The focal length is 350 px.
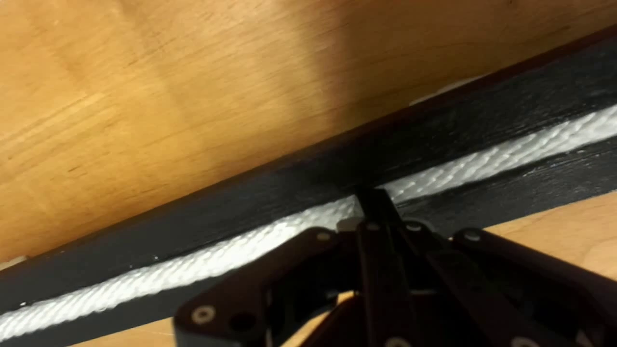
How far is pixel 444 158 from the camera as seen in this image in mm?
157

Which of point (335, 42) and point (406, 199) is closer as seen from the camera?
point (406, 199)

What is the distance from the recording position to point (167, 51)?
207 millimetres

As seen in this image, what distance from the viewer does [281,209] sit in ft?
0.586

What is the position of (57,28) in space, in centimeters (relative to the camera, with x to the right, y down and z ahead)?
(-14.9, -8.7, 20.8)

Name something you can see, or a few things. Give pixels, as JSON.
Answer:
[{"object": "rope", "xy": [193, 265]}]

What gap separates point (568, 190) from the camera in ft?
0.514

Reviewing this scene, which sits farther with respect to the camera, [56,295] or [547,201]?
[56,295]

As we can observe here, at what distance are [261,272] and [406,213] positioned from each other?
3.69 inches

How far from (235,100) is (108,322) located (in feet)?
0.548

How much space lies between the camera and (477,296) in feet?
0.280

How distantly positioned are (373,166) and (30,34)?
21.7cm

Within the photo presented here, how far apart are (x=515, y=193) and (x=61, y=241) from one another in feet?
1.057

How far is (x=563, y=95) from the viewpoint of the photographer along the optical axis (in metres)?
0.140

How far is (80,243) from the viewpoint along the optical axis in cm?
20.8

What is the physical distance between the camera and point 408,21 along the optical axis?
0.185 metres

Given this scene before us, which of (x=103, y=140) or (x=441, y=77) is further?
(x=103, y=140)

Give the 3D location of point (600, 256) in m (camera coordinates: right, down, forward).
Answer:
(0.192, 0.053, 0.234)
